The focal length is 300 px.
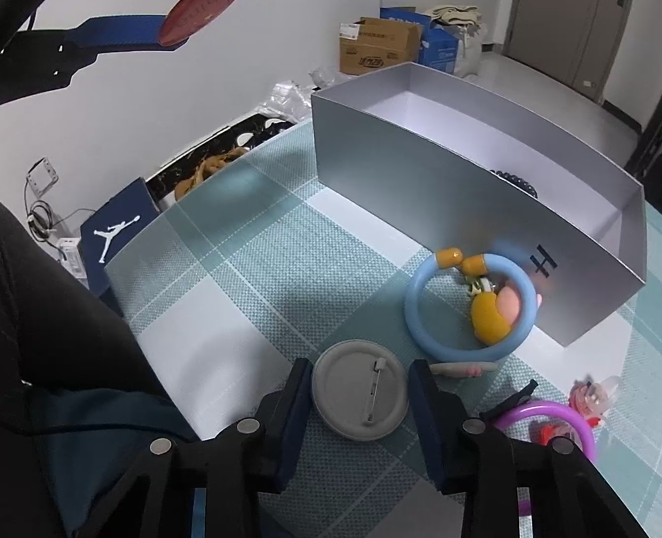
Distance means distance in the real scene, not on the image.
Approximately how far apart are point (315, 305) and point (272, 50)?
1043 mm

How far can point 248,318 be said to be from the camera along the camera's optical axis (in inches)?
5.58

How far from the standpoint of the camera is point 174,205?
0.193 metres

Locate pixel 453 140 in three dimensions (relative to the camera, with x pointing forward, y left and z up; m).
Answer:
(0.199, -0.088, 0.097)

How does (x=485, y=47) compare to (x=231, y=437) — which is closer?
(x=231, y=437)

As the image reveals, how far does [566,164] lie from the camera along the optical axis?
14.0 cm

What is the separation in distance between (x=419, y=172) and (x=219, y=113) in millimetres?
988

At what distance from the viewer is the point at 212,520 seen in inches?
1.62

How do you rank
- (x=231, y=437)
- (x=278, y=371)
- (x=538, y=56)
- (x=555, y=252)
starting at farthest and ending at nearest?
(x=538, y=56)
(x=278, y=371)
(x=555, y=252)
(x=231, y=437)

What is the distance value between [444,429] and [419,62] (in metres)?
1.326

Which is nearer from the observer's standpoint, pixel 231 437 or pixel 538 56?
pixel 231 437

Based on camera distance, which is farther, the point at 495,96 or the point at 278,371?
the point at 495,96

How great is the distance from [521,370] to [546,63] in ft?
8.396

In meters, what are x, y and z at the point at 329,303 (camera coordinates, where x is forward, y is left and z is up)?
(0.143, 0.001, -0.017)

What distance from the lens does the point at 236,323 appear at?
0.462 ft

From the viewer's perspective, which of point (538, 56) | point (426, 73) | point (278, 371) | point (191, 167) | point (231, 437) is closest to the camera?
point (231, 437)

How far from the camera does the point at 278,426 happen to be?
0.076 metres

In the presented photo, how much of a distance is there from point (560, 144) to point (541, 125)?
0.67 inches

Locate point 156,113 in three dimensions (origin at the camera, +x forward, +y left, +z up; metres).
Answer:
(0.724, 0.540, 0.474)

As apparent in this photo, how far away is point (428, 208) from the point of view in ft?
0.453

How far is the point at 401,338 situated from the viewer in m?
0.131

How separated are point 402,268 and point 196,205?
14.2 cm

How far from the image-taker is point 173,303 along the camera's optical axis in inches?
5.89
